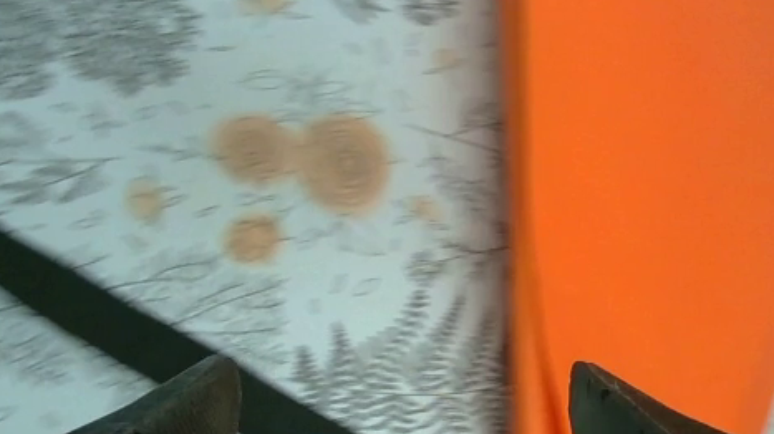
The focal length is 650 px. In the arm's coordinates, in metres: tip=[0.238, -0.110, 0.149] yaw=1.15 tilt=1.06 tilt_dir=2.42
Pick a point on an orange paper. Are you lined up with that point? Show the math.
Orange paper: pixel (685, 98)
Where the gripper would land, going straight down: (249, 370)
Error right in the picture ≈ 0.207 m
Error up in the picture ≈ 0.140 m
Picture right, in the arm's axes = (cos(yaw), sin(yaw)) = (cos(1.15), sin(1.15)) = (0.408, 0.913)
Picture up, in the arm's axes = (-sin(yaw), cos(yaw)) = (-0.913, 0.408)
Move = error right × picture right + error up × picture up = 0.207 × (0.408, 0.913) + 0.140 × (-0.913, 0.408) = (-0.043, 0.246) m
New position = tip + move = (0.238, -0.110) + (-0.043, 0.246) = (0.195, 0.136) m
Distance to move = √((-0.043)² + 0.246²) = 0.250 m
Lined up (within 0.02 m)? 0.250 ≥ 0.02, so no
